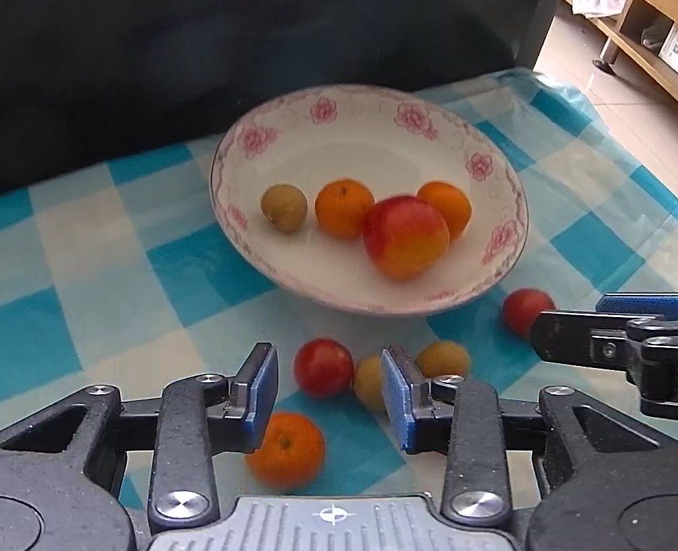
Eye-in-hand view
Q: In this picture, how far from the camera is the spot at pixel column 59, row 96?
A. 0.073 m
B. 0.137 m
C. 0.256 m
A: C
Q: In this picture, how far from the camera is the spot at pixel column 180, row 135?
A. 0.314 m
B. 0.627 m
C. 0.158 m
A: A
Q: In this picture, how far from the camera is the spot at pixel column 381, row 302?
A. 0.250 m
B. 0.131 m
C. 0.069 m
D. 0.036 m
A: A
